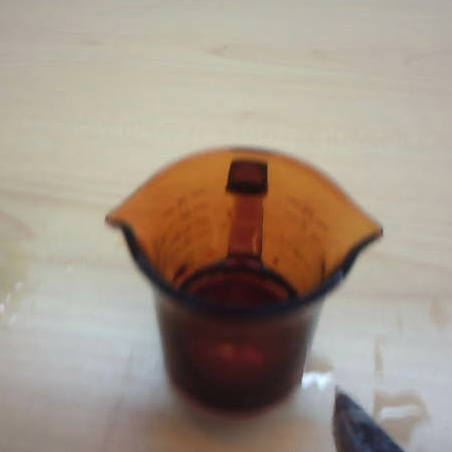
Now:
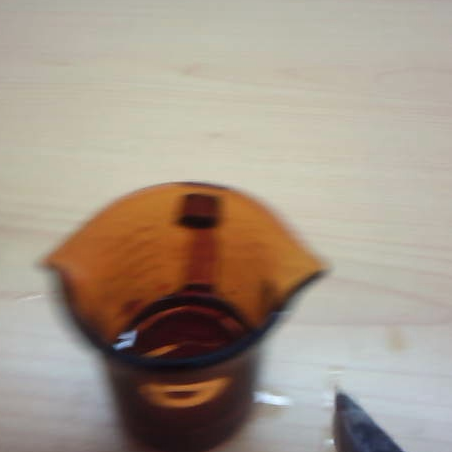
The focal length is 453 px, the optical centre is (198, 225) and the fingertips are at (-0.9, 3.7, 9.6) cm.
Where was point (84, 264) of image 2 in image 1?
[143, 223]
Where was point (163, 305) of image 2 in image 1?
[212, 271]
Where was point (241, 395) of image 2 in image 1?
[293, 357]
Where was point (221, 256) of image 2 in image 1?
[268, 224]
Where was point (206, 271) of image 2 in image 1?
[253, 238]
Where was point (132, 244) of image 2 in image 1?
[185, 208]
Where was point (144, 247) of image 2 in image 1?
[196, 211]
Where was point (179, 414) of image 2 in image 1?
[232, 371]
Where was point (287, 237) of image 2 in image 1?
[343, 200]
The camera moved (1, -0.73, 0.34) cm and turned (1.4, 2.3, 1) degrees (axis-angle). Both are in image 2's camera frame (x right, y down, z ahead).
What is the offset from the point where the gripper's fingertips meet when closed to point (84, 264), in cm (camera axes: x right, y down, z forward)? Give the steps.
Same point in image 1: (143, 223)
Lens distortion: small
With the camera's turn undone = (143, 223) rotated by (-1.4, -2.3, -1) degrees = (125, 235)
Disparity in x = 125 - 84 = 41 px
Pixels from centre = 125 - 198 = -73 px
Depth = (focal length · move right - pixels from centre · move ahead) / disparity = (453 · 1 - (-73) · 0.34) / 41 = (453 - (-24.82)) / 41 = 477.82 / 41 = 11.7 cm
Right of the camera = (x - centre x) · depth / focal length = (84 - 198) · 11.7 / 453 = -2.9 cm
Down from the camera = (y - centre y) · depth / focal length = (264 - 225) · 11.7 / 453 = 1.0 cm
From the fingertips = (right, down, depth) - fingertips = (-2.9, 1.0, 11.7) - (-0.9, 3.7, 9.6) = (-2.0, -2.7, 2.1) cm
Is that point where the fingertips would close? no
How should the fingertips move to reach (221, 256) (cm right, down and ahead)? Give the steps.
Same point in image 1: (268, 224)
Lens distortion: small
With the camera's turn undone = (268, 224) rotated by (-1.4, -2.3, -1) degrees = (250, 234)
Disparity in x = 250 - 221 = 29 px
Pixels from centre = 250 - 198 = 52 px
Depth = (focal length · move right - pixels from centre · move ahead) / disparity = (453 · 1 - 52 · 0.34) / 29 = (453 - 17.68) / 29 = 435.32 / 29 = 15.0 cm
Right of the camera = (x - centre x) · depth / focal length = (221 - 198) · 15.0 / 453 = 0.8 cm
Down from the camera = (y - centre y) · depth / focal length = (256 - 225) · 15.0 / 453 = 1.0 cm
From the fingertips = (right, down, depth) - fingertips = (0.8, 1.0, 15.0) - (-0.9, 3.7, 9.6) = (1.7, -2.7, 5.4) cm
Is that point where the fingertips would close? no
